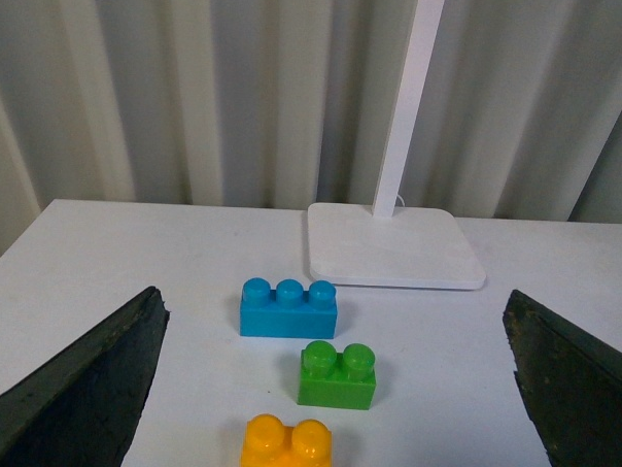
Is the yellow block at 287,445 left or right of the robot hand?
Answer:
left
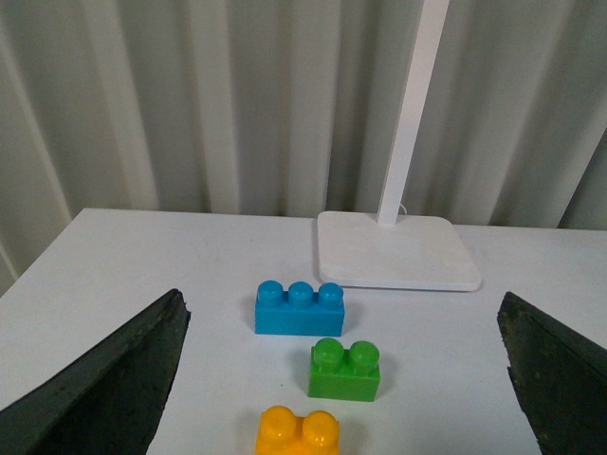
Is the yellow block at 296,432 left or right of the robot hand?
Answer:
left
